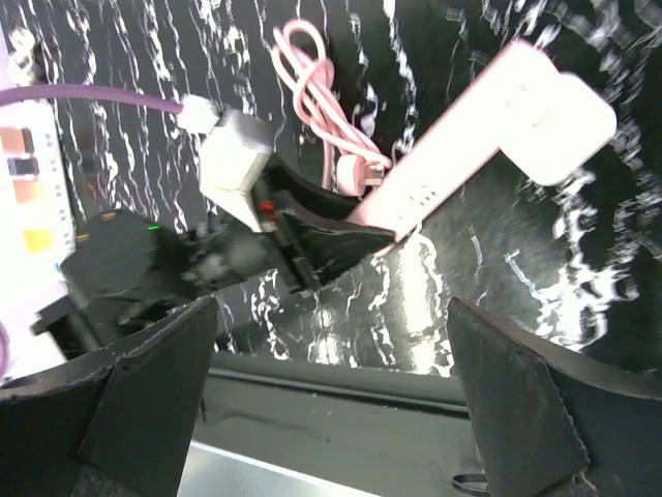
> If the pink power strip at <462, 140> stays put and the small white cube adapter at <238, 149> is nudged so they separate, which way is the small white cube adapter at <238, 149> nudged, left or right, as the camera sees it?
Left
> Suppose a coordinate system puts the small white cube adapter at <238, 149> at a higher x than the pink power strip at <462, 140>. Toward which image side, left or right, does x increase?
Left
